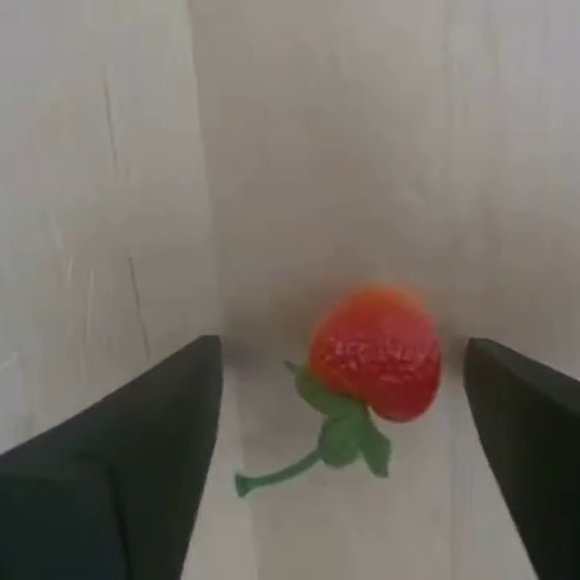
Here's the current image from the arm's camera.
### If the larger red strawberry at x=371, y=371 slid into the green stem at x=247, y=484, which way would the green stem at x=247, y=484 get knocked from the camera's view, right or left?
Left.

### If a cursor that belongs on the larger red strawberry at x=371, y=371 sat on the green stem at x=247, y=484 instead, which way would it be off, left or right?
Left.

